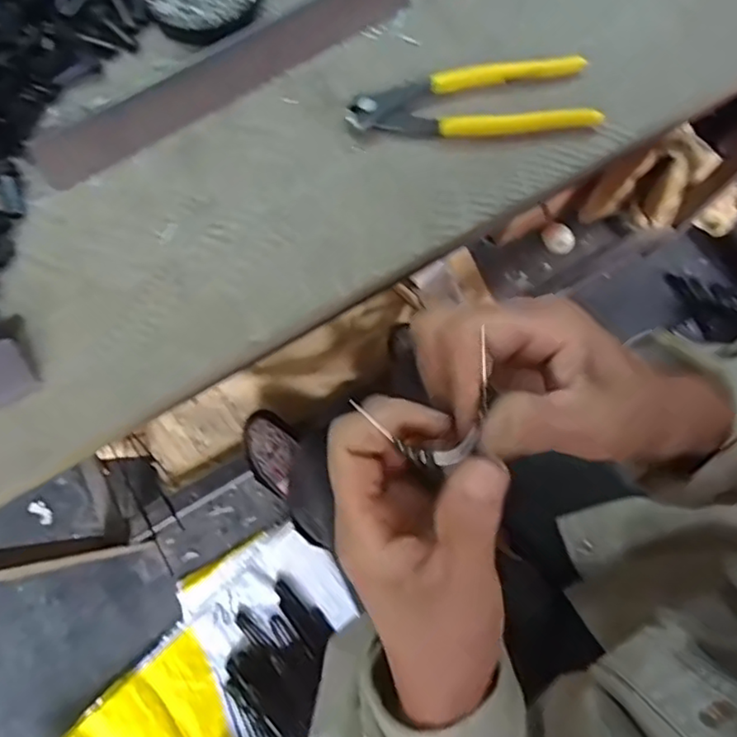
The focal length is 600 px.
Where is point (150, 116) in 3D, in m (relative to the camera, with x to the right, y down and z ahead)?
(-0.146, -0.170, 0.377)

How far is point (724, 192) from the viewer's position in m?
1.05

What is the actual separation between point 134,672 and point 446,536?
104.3cm

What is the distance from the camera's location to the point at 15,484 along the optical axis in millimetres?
349

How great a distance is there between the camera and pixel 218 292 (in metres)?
0.36

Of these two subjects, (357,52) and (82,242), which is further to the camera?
(357,52)

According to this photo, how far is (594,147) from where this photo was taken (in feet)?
1.28

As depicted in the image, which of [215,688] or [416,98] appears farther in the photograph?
[215,688]

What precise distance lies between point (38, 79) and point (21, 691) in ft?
3.62

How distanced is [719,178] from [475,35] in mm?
819

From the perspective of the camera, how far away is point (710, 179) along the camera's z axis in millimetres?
1036

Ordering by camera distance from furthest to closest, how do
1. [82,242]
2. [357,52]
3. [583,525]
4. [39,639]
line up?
[39,639], [583,525], [357,52], [82,242]

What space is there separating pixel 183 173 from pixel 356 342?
710mm

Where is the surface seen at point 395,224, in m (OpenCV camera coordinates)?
(0.017, -0.093, 0.373)

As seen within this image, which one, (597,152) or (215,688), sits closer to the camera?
(597,152)

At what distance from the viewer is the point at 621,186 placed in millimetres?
1065

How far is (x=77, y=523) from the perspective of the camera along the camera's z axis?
44.86 inches

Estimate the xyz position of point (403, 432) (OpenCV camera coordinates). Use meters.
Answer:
(0.012, 0.021, 0.219)

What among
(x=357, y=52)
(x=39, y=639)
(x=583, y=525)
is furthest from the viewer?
(x=39, y=639)

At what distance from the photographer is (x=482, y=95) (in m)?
0.40

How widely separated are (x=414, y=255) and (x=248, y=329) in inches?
4.42

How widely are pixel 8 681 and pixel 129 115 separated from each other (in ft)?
3.68

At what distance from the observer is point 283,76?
40.2 centimetres
